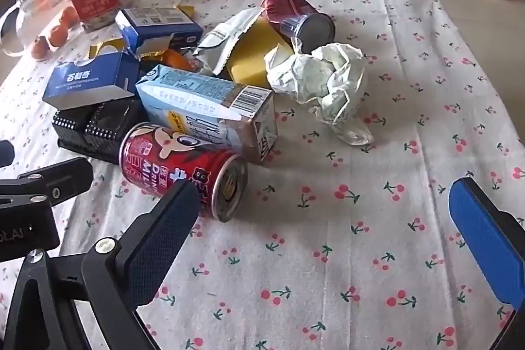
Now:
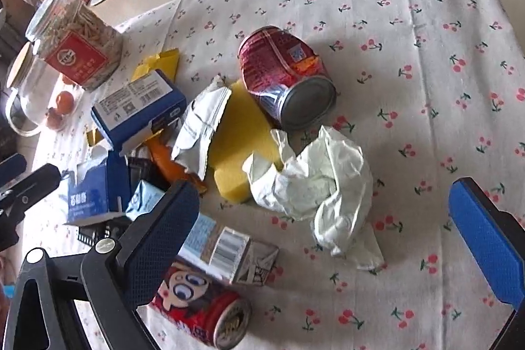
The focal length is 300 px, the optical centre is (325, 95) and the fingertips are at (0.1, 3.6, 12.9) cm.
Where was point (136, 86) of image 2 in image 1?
[162, 11]
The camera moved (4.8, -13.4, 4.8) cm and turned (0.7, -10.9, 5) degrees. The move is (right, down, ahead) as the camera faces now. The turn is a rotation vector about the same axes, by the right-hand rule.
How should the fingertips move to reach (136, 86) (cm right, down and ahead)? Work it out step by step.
In image 1: (162, 11)
Lens distortion: too large to triangulate
Depth ≈ 22.1 cm
Right of the camera ≈ -16.3 cm
Down from the camera ≈ -0.8 cm
From the fingertips = (right, down, depth) − fingertips = (-16.3, -0.8, 22.1) − (0.1, 3.6, 12.9) = (-16.4, -4.4, 9.2) cm
Between the fingers? no
